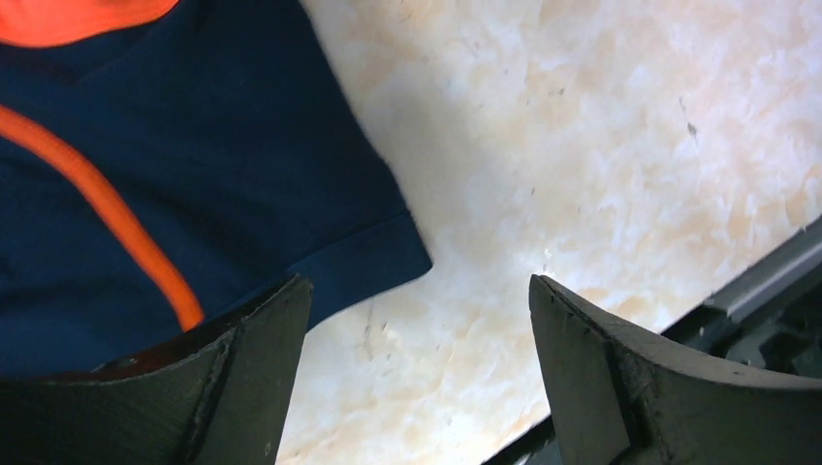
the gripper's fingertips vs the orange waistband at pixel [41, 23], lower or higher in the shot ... lower
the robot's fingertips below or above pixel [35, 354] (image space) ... above
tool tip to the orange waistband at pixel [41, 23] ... 18 centimetres
